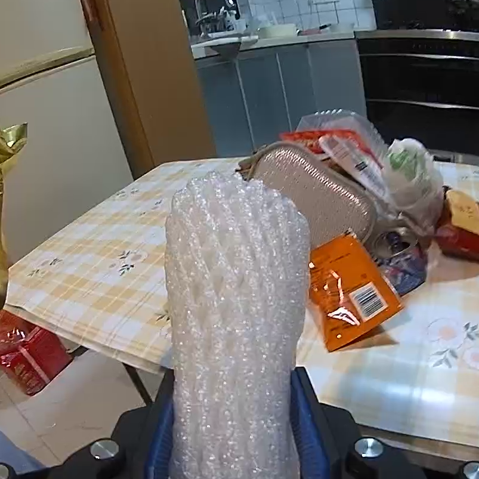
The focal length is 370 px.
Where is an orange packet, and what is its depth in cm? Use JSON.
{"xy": [352, 296], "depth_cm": 33.2}
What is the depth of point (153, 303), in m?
0.43
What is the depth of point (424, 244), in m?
0.38
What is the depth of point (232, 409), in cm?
9.5
